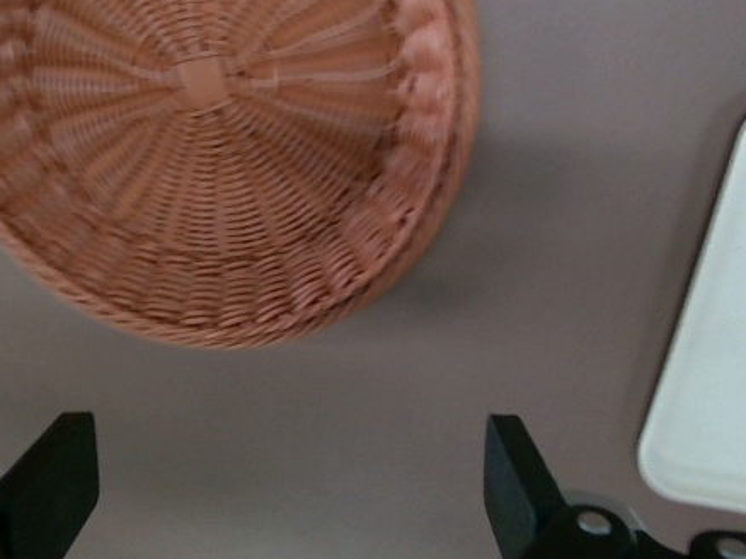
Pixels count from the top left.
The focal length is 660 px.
Compute the x-y correction (end-effector frame, no approach) needed to point the gripper at the basket @ column 196, row 74.
0.071 m left; 0.093 m up
How much more forward travel do the fingers need to be level with the basket @ column 196, row 74?
0.233 m
